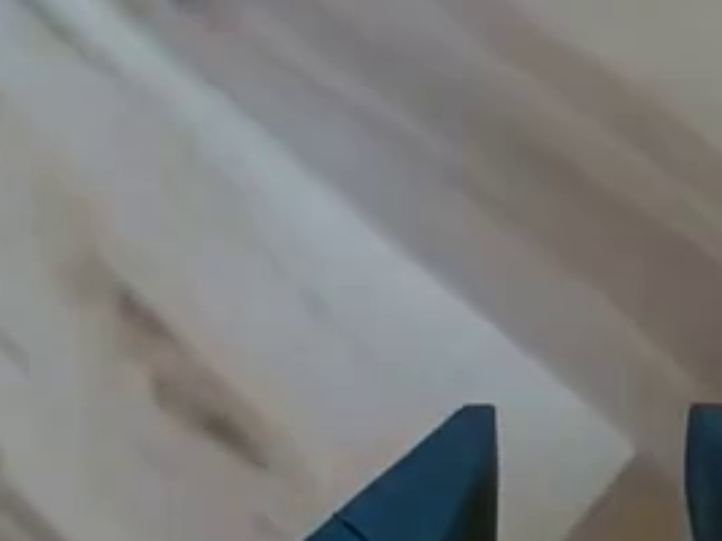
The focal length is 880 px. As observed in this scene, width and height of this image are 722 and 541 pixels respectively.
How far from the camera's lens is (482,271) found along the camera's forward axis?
17.4 cm

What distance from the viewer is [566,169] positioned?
0.171 meters

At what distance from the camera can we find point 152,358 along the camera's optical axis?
0.647 feet

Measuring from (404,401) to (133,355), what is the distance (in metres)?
0.062

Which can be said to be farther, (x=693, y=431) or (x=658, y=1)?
(x=658, y=1)

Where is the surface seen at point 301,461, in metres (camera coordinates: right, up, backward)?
(-0.011, -0.038, -0.181)

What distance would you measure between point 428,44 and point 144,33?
0.223 ft

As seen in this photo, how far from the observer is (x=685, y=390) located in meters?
0.156

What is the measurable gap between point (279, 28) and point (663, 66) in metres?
0.084

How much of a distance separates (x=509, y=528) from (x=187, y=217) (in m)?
0.095

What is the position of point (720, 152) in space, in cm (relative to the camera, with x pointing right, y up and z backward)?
(6.9, 2.3, -16.0)

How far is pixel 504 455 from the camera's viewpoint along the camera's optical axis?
16.6 centimetres

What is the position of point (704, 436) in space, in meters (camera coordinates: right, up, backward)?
(0.039, -0.019, -0.094)

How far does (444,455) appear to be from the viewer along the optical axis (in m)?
0.088

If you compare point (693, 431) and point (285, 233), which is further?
point (285, 233)

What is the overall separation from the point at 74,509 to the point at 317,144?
93 millimetres

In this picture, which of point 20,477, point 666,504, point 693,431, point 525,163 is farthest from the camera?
point 20,477

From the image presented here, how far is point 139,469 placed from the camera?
0.194 meters

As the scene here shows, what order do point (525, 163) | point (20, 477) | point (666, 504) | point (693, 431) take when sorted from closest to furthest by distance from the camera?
1. point (693, 431)
2. point (666, 504)
3. point (525, 163)
4. point (20, 477)

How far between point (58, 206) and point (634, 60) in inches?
5.16

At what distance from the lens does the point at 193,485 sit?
189mm

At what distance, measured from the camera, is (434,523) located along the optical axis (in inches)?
2.86

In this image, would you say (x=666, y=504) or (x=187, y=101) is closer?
(x=666, y=504)
